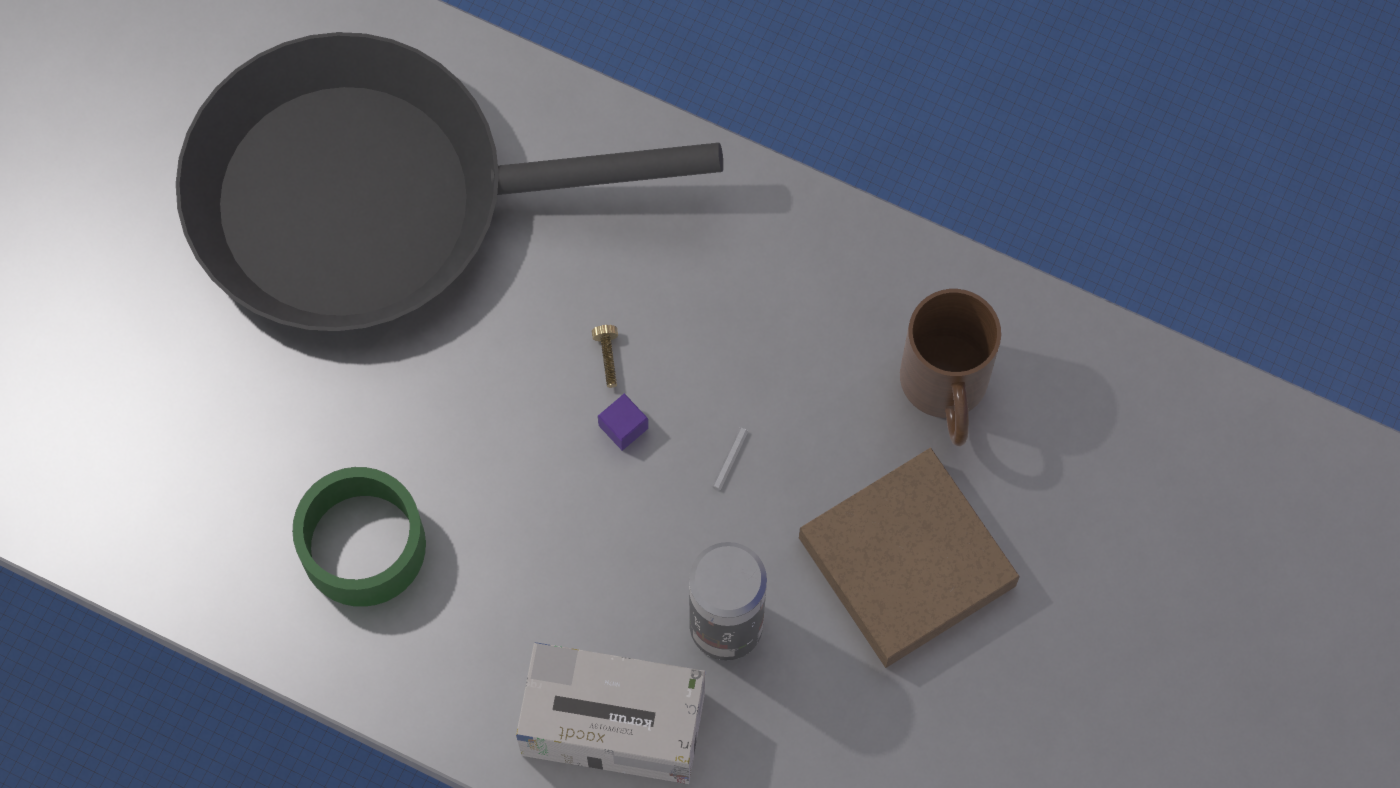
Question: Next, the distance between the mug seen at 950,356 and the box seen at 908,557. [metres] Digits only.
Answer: 0.17

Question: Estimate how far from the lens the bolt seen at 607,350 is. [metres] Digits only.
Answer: 2.23

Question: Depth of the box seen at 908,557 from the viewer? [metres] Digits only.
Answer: 2.16

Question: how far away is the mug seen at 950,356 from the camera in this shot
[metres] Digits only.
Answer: 2.24

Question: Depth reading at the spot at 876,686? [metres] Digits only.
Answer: 2.16

